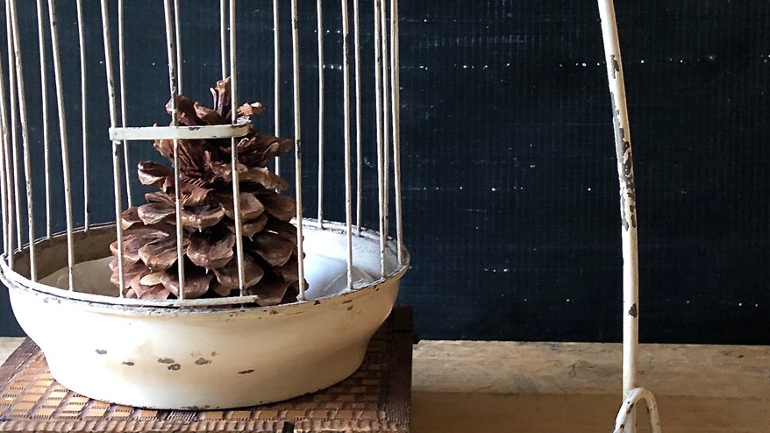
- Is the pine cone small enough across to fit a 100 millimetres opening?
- Yes
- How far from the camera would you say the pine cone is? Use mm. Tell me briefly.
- Around 792 millimetres.
